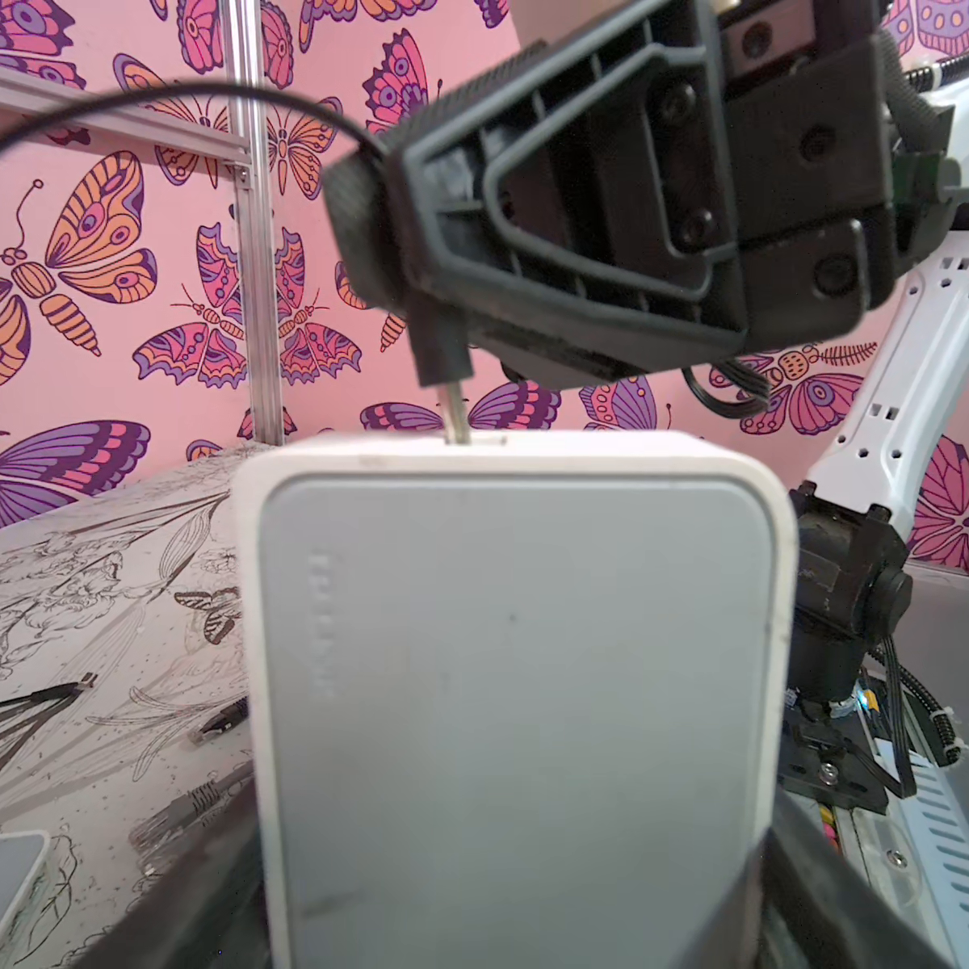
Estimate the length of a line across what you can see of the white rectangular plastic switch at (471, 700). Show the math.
Real size: about 6.9 cm
Edges: (249, 700), (782, 700)
Size in the image = 782 - 249 = 533 px
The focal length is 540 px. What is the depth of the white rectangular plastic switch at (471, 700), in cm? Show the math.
Distance from the camera = focal length * real size / size in the image = 540 * 6.9 / 533 = 7.0 cm
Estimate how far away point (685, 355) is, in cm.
11.0
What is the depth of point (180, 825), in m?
0.30
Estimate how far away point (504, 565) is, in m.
0.07
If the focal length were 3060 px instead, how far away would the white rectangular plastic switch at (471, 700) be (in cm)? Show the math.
Distance from the camera = focal length * real size / size in the image = 3060 * 6.9 / 533 = 39.6 cm
